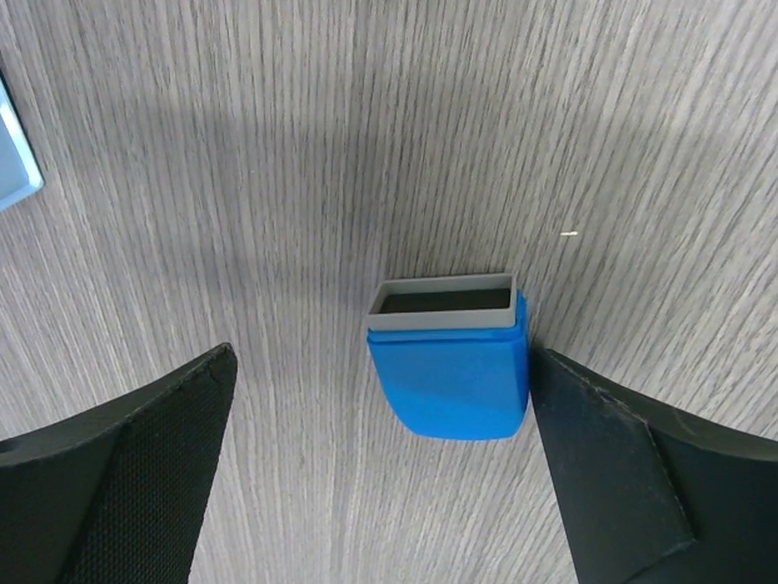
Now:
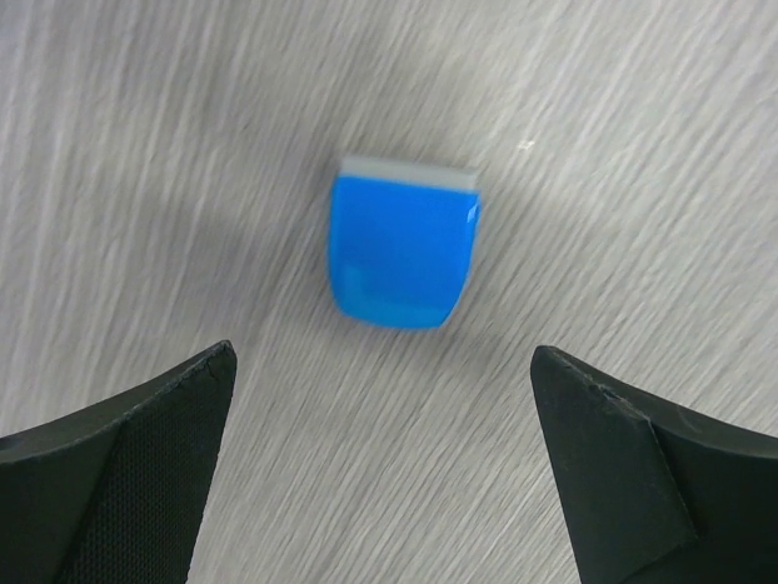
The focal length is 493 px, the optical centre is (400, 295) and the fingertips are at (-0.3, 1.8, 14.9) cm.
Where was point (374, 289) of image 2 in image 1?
[435, 422]
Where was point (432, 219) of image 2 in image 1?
[473, 361]
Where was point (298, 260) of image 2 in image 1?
[366, 372]
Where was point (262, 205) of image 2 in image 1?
[317, 334]
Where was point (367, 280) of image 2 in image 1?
[427, 414]
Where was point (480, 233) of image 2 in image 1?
[540, 327]
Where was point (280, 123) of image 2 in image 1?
[306, 264]
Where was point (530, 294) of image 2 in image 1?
[613, 372]
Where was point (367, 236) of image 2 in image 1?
[414, 382]
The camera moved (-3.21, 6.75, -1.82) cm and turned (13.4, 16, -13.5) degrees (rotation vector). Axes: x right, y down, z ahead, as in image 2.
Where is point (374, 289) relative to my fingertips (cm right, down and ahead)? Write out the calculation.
Match in image 1: (435, 422)
Lens distortion: small
With the camera's turn undone = (435, 422) rotated by (-13.4, -16, 13.5) degrees = (243, 549)
Disparity in y = 549 - 289 = 260 px
Pixels from centre = 549 - 295 = 254 px
Depth = (focal length * move down - pixels from centre * move ahead) / disparity = (493 * 6.75 - 254 * (-1.82)) / 260 = (3327.75 - (-462.28)) / 260 = 3790.03 / 260 = 14.6 cm
Right of the camera = (x - centre x) * depth / focal length = (374 - 400) * 14.6 / 493 = -0.8 cm
Down from the camera = (y - centre y) * depth / focal length = (289 - 295) * 14.6 / 493 = -0.2 cm
Offset = (right, down, depth) - fingertips = (-0.8, -0.2, 14.6) - (-0.3, 1.8, 14.9) = (-0.5, -2.0, -0.3) cm
Would the fingertips close on that exact spot? maybe
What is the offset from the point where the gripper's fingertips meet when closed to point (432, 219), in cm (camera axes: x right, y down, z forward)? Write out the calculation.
Match in image 1: (473, 361)
Lens distortion: small
With the camera's turn undone = (473, 361) rotated by (-13.4, -16, 13.5) degrees = (302, 484)
Disparity in y = 484 - 219 = 265 px
Pixels from centre = 484 - 295 = 189 px
Depth = (focal length * move down - pixels from centre * move ahead) / disparity = (493 * 6.75 - 189 * (-1.82)) / 265 = (3327.75 - (-343.98)) / 265 = 3671.73 / 265 = 13.9 cm
Right of the camera = (x - centre x) * depth / focal length = (432 - 400) * 13.9 / 493 = 0.9 cm
Down from the camera = (y - centre y) * depth / focal length = (219 - 295) * 13.9 / 493 = -2.1 cm
Offset = (right, down, depth) - fingertips = (0.9, -2.1, 13.9) - (-0.3, 1.8, 14.9) = (1.2, -3.9, -1.0) cm
Would the fingertips close on that exact spot? no
